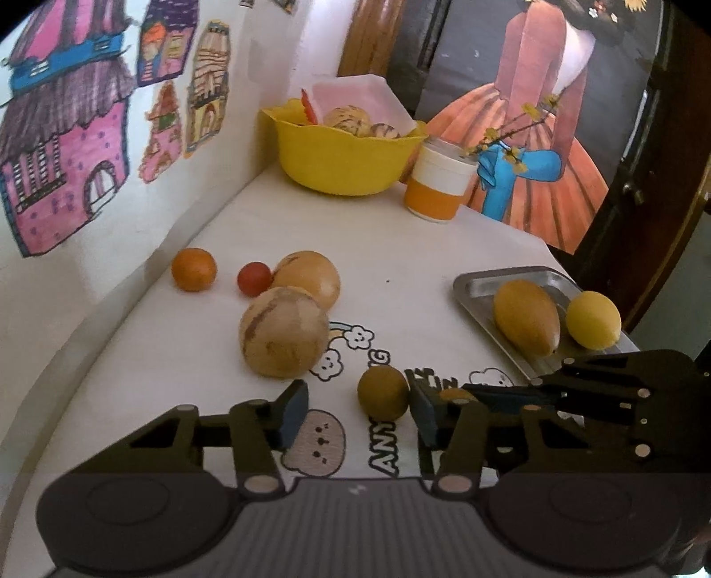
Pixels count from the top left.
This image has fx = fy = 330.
1. Does the width of the brown oval fruit located at 285,326 exceed 0.03 m?
1: Yes 2: No
1
2. Work out whether the yellow bowl or the brown oval fruit located at 285,326 is the more distant one.
1: the brown oval fruit 2: the yellow bowl
2
3. Please tell me whether the metal tray or the small orange located at 193,267 is farther from the camera.
1: the small orange 2: the metal tray
2
4. how far away is the small orange located at 193,267 from the yellow bowl located at 324,159
1: 0.077 m 2: 0.217 m 3: 0.109 m 4: 0.154 m
2
